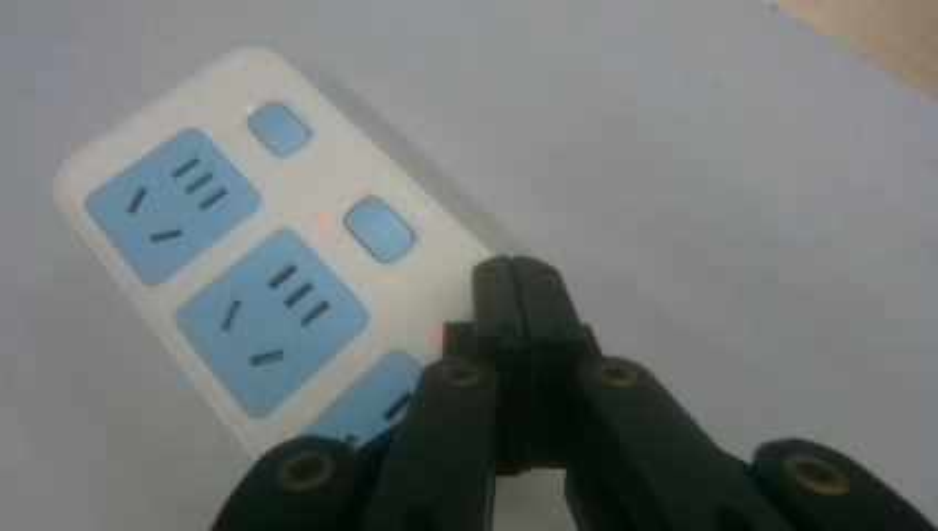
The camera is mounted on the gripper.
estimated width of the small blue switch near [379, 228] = 1 centimeter
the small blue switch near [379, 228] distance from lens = 12 centimeters
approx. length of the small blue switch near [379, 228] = 2 centimeters
